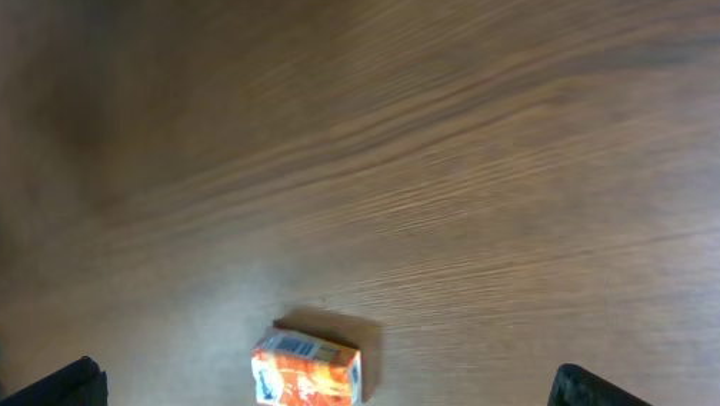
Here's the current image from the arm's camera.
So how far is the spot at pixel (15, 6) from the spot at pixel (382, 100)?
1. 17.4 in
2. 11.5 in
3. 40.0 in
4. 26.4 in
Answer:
2
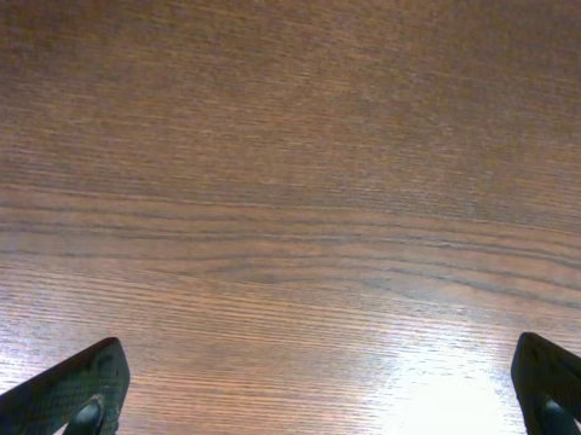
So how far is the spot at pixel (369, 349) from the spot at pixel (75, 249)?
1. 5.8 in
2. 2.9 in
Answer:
1
